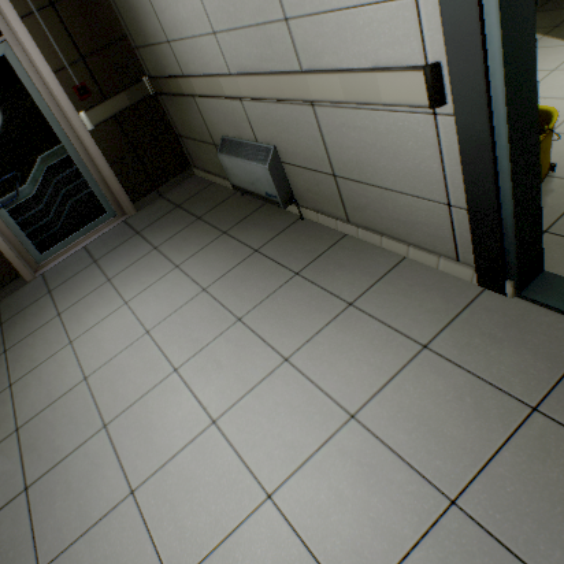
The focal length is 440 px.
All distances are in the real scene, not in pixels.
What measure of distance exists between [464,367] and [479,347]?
13 centimetres

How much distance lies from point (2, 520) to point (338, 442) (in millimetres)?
1801

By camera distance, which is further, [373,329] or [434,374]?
[373,329]

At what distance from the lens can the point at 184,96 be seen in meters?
3.82

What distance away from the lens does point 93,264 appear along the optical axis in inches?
160

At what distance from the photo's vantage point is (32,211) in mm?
4168

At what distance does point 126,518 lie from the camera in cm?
208

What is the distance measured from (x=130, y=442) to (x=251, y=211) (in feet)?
7.04

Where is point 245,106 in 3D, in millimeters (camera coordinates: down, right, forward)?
(-1303, -273, 3097)

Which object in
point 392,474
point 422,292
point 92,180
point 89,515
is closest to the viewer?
point 392,474

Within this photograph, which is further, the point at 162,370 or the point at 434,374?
the point at 162,370

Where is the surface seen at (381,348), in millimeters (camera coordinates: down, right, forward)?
(320, 486, 2339)

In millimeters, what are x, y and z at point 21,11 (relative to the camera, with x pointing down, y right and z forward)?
(-2362, -2274, 3363)

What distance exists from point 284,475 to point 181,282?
1.77 meters

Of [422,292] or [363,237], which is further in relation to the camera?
[363,237]

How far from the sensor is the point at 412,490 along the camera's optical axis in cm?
182

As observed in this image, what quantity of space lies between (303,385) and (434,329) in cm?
71

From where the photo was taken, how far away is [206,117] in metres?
3.74

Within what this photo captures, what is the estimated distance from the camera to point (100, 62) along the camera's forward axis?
3889 mm

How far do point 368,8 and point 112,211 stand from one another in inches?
144

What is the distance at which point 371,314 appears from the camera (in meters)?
2.52

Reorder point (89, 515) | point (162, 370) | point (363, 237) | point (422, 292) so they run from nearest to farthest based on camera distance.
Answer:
point (89, 515), point (422, 292), point (162, 370), point (363, 237)

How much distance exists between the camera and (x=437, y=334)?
230 cm
